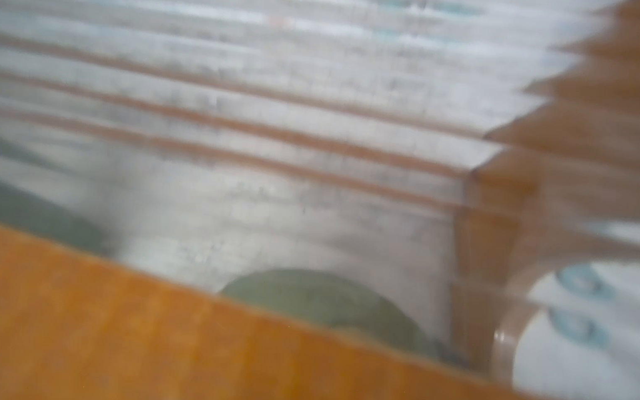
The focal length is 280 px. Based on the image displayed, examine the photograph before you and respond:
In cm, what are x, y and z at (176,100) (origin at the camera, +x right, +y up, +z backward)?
(-12.8, 8.2, -24.2)

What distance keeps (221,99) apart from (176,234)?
120mm

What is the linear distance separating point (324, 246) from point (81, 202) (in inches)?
7.35

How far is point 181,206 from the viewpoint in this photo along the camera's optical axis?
200 mm

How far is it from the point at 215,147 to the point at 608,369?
28.4cm

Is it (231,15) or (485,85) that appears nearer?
(485,85)

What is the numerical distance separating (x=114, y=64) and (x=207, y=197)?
179mm

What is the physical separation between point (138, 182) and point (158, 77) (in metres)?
0.11

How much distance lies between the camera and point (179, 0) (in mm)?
306

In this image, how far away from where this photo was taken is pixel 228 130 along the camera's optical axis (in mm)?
229

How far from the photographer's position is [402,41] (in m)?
0.28

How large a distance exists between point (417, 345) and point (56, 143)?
310 millimetres

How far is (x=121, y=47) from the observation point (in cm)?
27.2

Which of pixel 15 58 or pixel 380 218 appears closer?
pixel 380 218

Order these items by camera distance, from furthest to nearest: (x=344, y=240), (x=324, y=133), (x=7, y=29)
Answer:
(x=7, y=29), (x=324, y=133), (x=344, y=240)

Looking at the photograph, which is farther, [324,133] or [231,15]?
[231,15]

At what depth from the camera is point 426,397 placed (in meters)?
0.07

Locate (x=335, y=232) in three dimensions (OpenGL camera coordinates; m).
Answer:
(0.010, -0.021, -0.197)

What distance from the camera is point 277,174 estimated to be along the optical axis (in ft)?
0.70

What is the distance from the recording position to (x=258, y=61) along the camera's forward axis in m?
0.27

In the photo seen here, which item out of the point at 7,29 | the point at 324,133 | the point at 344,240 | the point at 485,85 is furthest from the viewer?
the point at 7,29

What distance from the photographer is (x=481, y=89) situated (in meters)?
0.26

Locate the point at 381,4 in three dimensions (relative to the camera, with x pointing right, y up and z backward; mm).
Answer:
(63, 191, -309)
